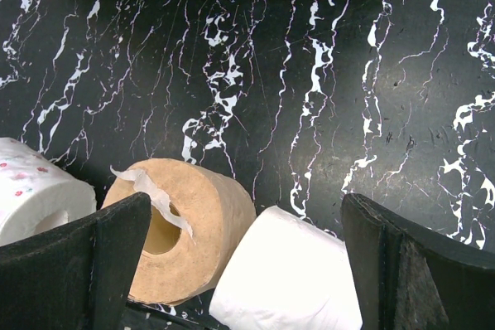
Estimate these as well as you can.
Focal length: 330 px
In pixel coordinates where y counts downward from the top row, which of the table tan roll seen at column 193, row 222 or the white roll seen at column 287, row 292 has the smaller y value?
the table tan roll
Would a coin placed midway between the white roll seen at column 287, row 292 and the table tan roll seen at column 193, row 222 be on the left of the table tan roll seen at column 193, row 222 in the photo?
no
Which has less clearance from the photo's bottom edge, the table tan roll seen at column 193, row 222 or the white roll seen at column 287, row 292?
the white roll
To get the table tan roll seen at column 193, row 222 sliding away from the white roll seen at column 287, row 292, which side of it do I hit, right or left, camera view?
right
